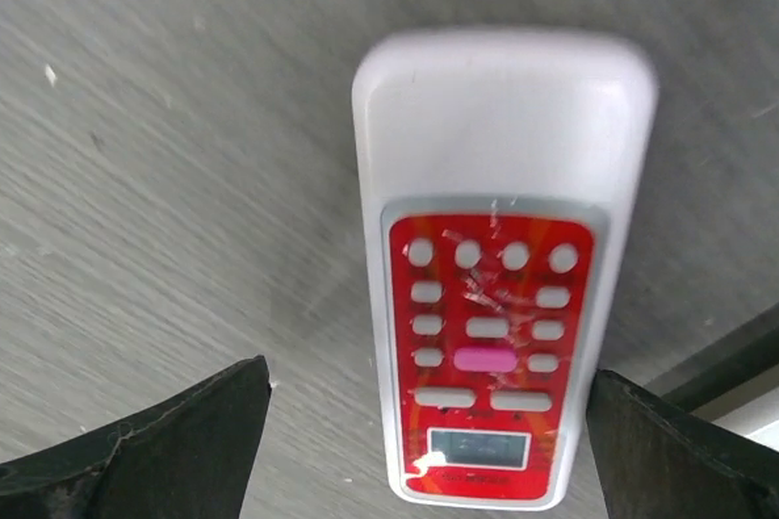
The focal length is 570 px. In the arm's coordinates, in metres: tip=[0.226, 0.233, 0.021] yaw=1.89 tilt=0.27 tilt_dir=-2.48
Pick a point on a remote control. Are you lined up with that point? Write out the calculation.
Remote control: pixel (503, 112)
Spot straight below the gripper: (423, 374)
Gap right in the image ≈ 0.016 m
Gap up in the image ≈ 0.071 m
Image right, in the arm's axes = (cos(yaw), sin(yaw)) = (cos(1.89), sin(1.89)) = (-0.314, 0.949)
Image up, in the arm's axes = (-sin(yaw), cos(yaw)) = (-0.949, -0.314)
Move = gap right × image right + gap up × image up = 0.016 × (-0.314, 0.949) + 0.071 × (-0.949, -0.314) = (-0.072, -0.007) m
New position = tip + move = (0.226, 0.233) + (-0.072, -0.007) = (0.154, 0.226) m
Length of the move = √((-0.072)² + (-0.007)²) = 0.072 m
Lined up (within 0.02 m)? 0.072 ≥ 0.02, so no
